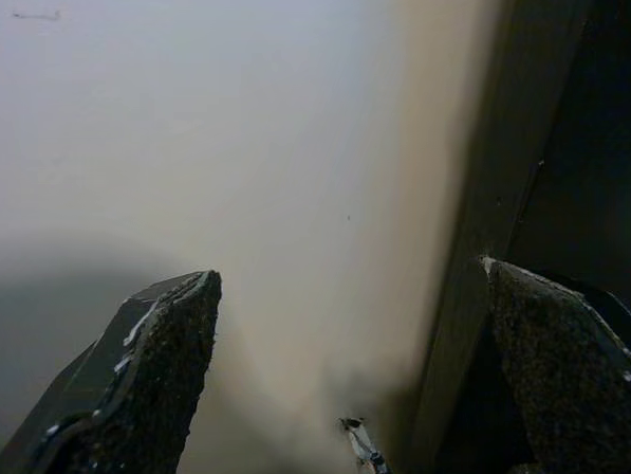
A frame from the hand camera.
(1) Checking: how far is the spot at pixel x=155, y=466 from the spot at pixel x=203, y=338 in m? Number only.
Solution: 0.029
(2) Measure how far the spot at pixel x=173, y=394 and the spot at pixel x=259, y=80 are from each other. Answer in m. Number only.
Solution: 0.223
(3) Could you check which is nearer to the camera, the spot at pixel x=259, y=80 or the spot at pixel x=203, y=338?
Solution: spot at pixel x=203, y=338
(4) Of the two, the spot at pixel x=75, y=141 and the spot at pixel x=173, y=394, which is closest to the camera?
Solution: spot at pixel x=173, y=394
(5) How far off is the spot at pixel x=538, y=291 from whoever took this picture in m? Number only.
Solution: 0.085
